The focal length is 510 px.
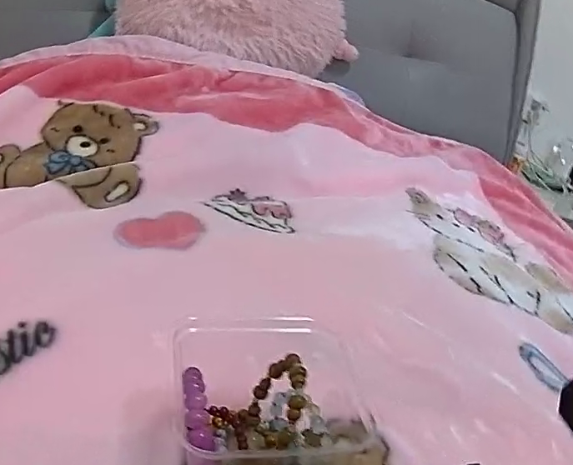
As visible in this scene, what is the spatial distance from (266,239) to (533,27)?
0.990 meters

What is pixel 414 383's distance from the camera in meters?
0.348

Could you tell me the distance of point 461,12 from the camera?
3.383 feet

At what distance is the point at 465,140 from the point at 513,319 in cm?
73.8

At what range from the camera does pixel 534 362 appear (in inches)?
15.91

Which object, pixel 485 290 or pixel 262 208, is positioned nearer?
pixel 485 290

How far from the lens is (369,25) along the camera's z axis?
0.974 m

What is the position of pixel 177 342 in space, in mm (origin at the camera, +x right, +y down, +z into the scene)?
(-73, 73, 332)

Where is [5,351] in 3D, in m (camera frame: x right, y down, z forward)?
(-0.175, 0.068, 0.280)

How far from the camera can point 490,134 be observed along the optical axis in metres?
1.119

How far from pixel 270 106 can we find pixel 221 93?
72 mm

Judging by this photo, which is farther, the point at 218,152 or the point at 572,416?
the point at 218,152

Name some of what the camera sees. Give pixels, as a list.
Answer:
- clear box (263, 422)

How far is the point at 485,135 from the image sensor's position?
3.662ft

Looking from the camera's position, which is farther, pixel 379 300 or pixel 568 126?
pixel 568 126

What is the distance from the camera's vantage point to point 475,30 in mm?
1047

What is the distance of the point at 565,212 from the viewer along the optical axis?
44.05 inches

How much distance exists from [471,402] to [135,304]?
0.830 ft
